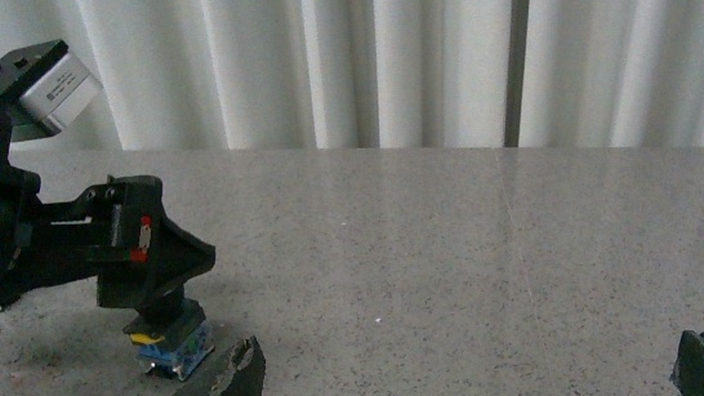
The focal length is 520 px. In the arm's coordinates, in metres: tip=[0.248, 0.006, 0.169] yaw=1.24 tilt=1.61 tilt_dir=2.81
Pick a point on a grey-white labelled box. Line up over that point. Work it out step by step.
Grey-white labelled box: pixel (52, 88)
Where the gripper would land: below the picture
Error right in the picture: about -0.175 m
Error up in the picture: about 0.161 m
Picture right, in the arm's axes = (cos(yaw), sin(yaw)) = (cos(1.24), sin(1.24)) = (0.325, 0.946)
Picture up, in the arm's axes = (-sin(yaw), cos(yaw)) = (-0.946, 0.325)
Move = error right * picture right + error up * picture up = -0.175 * (0.325, 0.946) + 0.161 * (-0.946, 0.325) = (-0.209, -0.113) m
Goal = tip + move = (0.248, 0.006) + (-0.209, -0.113) = (0.039, -0.107) m
Distance to move = sqrt((-0.209)^2 + (-0.113)^2) = 0.238 m
Lined up to begin with (within 0.02 m)? 0.238 >= 0.02, so no
